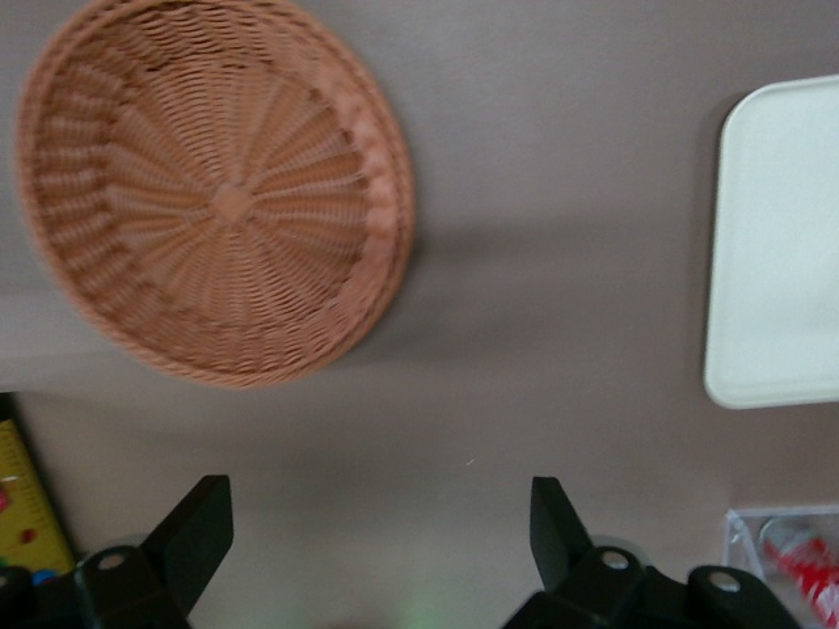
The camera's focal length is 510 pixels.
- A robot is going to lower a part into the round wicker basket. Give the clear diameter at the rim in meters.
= 0.27
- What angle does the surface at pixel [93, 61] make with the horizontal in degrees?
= 57
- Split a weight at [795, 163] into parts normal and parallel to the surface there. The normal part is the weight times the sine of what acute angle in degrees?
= 90
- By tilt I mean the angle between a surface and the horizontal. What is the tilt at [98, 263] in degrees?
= 59
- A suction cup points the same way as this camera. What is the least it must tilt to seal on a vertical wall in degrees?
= 70
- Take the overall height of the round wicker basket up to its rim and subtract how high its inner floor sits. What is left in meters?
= 0.04
